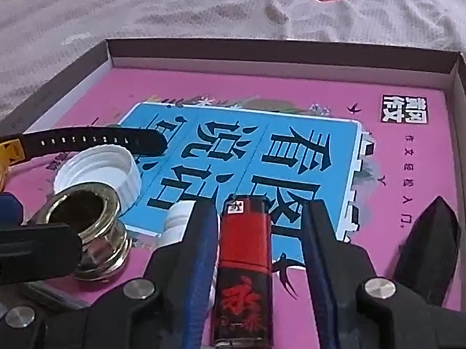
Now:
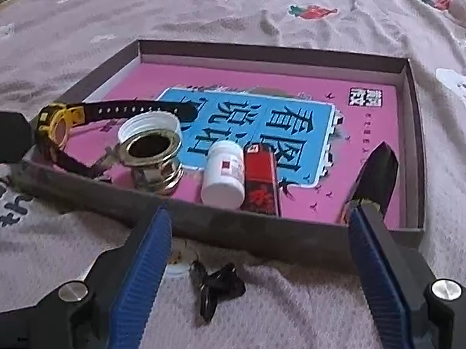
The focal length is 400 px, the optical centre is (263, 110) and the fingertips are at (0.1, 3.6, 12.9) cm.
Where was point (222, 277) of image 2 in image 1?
out of view
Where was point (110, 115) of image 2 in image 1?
[56, 147]
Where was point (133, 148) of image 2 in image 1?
[58, 211]
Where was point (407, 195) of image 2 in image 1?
out of view
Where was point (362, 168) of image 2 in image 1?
[405, 243]
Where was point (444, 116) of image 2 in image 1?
out of view
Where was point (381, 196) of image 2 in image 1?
[433, 288]
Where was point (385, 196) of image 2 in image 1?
[440, 288]
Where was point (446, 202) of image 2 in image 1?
out of view
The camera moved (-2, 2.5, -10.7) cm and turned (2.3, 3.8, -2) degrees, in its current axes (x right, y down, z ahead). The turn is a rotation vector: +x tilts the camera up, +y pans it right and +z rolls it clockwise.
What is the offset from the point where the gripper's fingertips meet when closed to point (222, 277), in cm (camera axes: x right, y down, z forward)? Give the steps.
Same point in image 1: out of view, so can't triangulate
Depth ≈ 21.1 cm
Right of the camera ≈ -2.3 cm
Down from the camera ≈ 9.5 cm
Offset = (right, down, depth) − fingertips = (-2.3, 9.5, 21.1) − (0.1, 3.6, 12.9) = (-2.4, 5.9, 8.2) cm
If I closed now, would that point be between the fingertips? no
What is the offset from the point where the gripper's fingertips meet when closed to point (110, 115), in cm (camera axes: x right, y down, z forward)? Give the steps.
Same point in image 1: (56, 147)
Lens distortion: too large to triangulate
Depth ≈ 34.0 cm
Right of the camera ≈ -13.7 cm
Down from the camera ≈ 0.4 cm
Offset = (right, down, depth) − fingertips = (-13.7, 0.4, 34.0) − (0.1, 3.6, 12.9) = (-13.8, -3.2, 21.1) cm
If I closed now, would that point be between the fingertips? no
